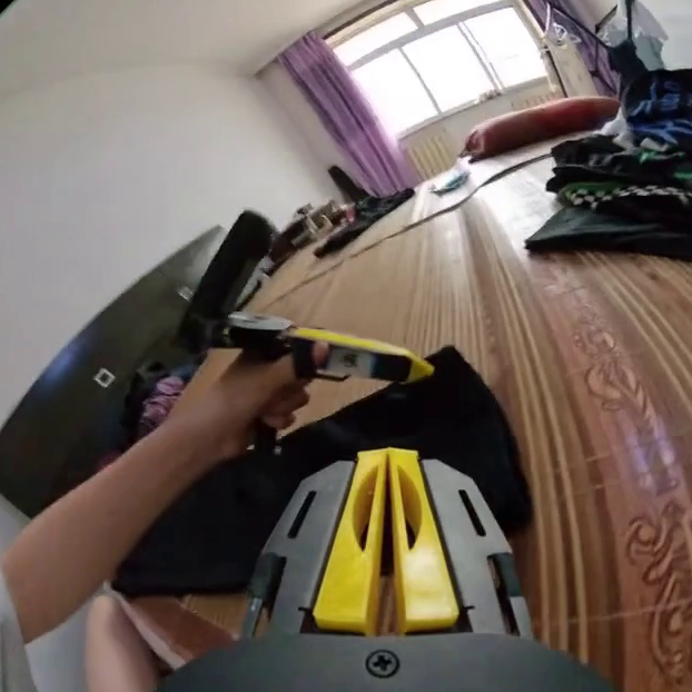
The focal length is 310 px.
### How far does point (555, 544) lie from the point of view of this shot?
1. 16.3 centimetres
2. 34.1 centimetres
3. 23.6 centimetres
1.

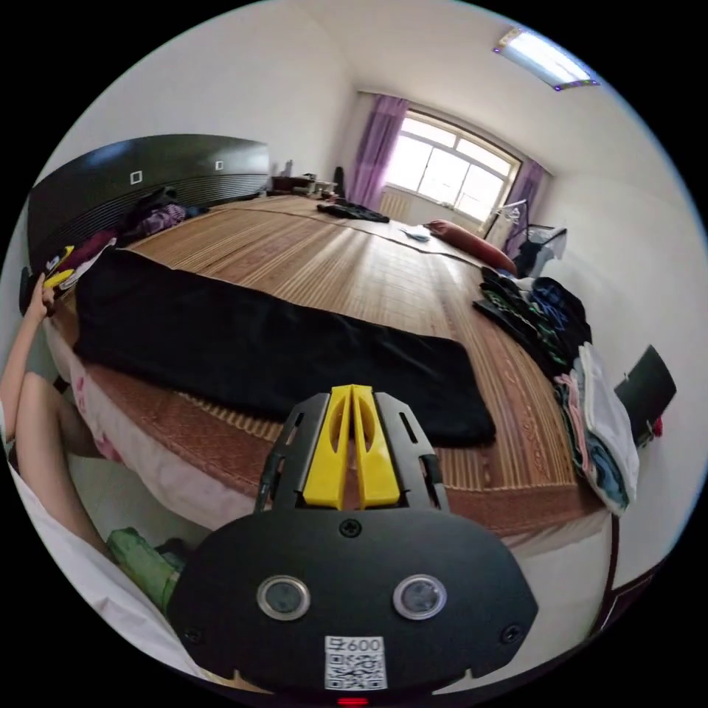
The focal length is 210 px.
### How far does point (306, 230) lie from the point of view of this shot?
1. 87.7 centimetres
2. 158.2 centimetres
1.

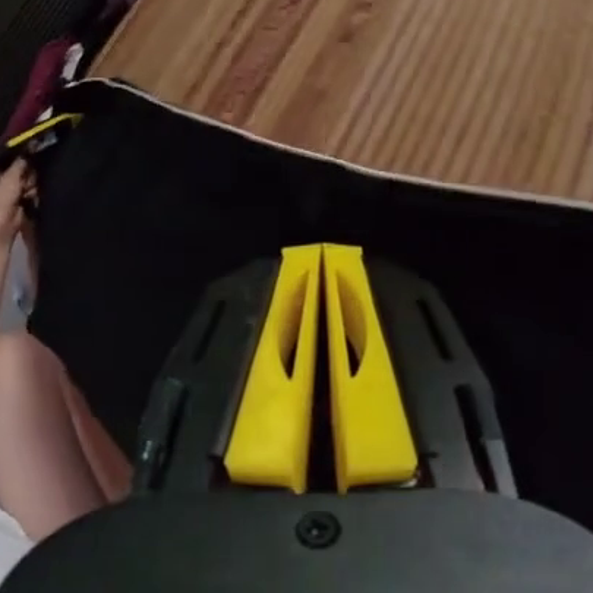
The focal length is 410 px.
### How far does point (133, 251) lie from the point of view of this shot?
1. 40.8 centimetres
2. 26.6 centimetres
1.

